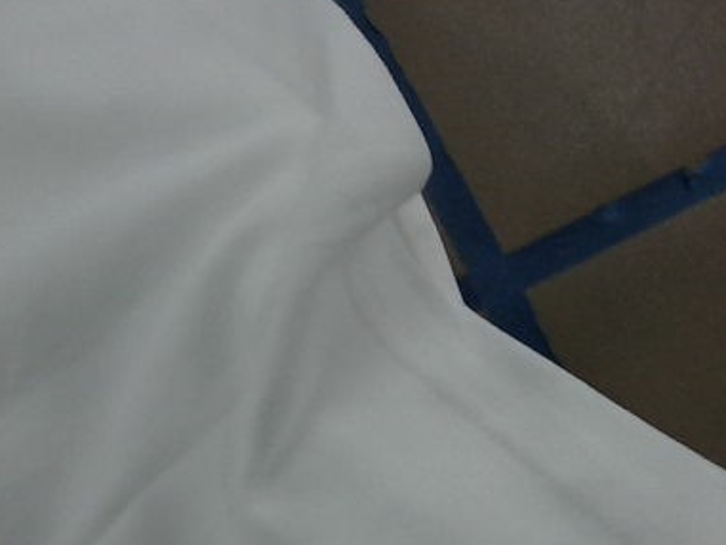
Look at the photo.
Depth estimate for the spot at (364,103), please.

About 0.215 metres

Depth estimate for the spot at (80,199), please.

About 0.237 metres

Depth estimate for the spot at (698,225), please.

About 0.193 metres

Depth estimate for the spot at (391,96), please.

About 0.215 metres

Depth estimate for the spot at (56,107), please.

About 0.251 metres

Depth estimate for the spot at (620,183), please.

About 0.201 metres

